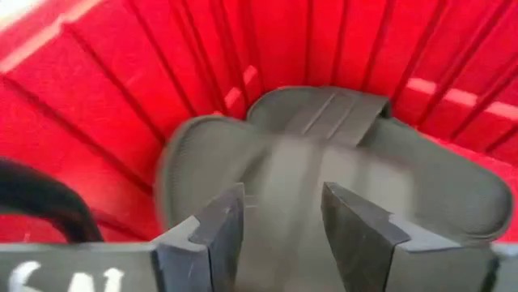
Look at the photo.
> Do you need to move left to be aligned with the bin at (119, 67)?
yes
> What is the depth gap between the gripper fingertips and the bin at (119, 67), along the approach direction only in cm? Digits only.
4.4
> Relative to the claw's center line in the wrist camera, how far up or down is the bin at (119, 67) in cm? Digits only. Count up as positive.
+4.9
